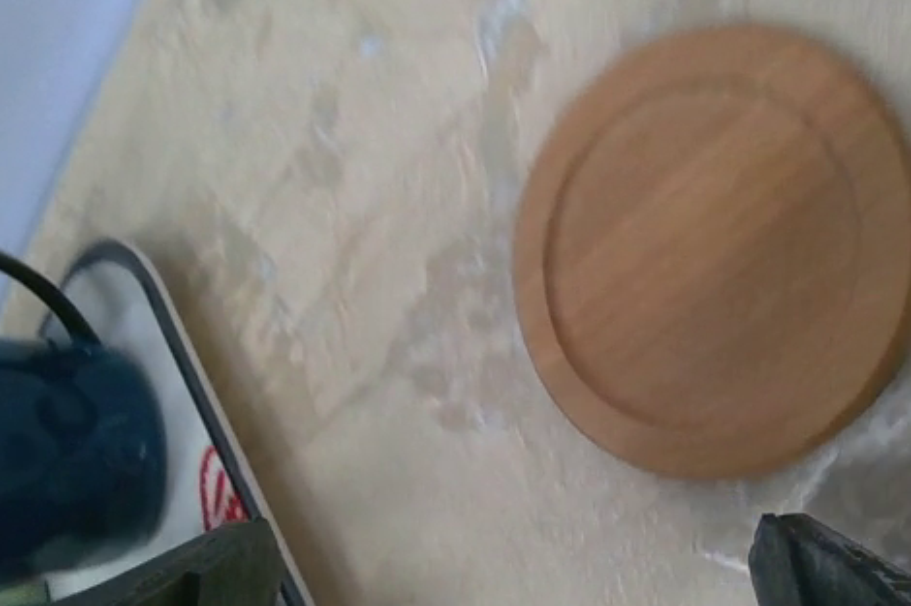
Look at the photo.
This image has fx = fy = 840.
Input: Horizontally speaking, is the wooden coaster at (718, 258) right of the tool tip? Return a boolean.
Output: True
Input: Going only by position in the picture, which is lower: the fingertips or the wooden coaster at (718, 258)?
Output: The fingertips
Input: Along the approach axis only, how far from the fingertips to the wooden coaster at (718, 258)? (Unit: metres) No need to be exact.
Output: 0.05
